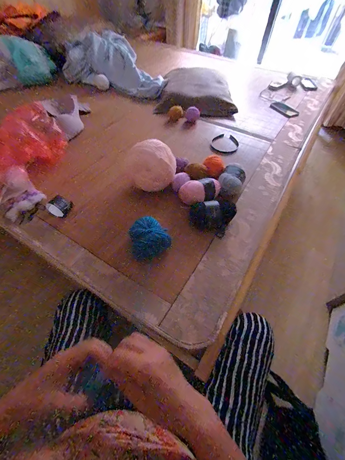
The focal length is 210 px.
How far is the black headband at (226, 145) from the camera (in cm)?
86.6
